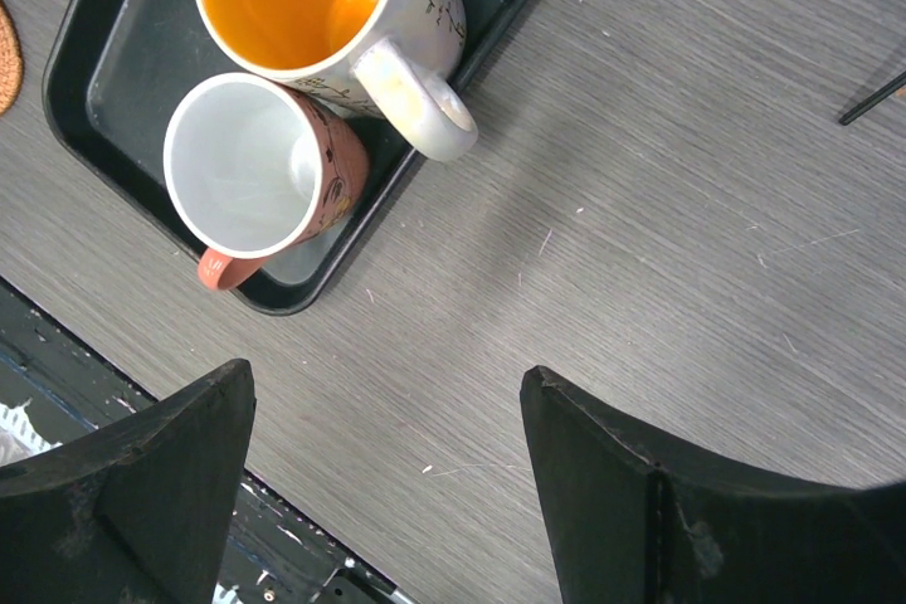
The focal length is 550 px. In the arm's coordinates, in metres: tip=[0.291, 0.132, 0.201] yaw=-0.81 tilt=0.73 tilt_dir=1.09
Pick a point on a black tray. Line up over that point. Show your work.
Black tray: pixel (135, 53)
Spot straight below the gripper: (480, 281)
Offset right in the picture: about -0.235 m
Offset up in the picture: about 0.146 m
Picture right, in the arm's axes = (cos(yaw), sin(yaw)) = (cos(-0.81), sin(-0.81)) = (0.689, -0.724)
Picture up, in the arm's axes = (-sin(yaw), cos(yaw)) = (0.724, 0.689)
Move = offset right * picture right + offset up * picture up = -0.235 * (0.689, -0.724) + 0.146 * (0.724, 0.689) = (-0.056, 0.271) m
Goal = tip + move = (0.291, 0.132) + (-0.056, 0.271) = (0.235, 0.403) m
Length of the move = sqrt((-0.056)^2 + 0.271^2) = 0.277 m
Lined up before the move (within 0.02 m)? 0.277 >= 0.02, so no
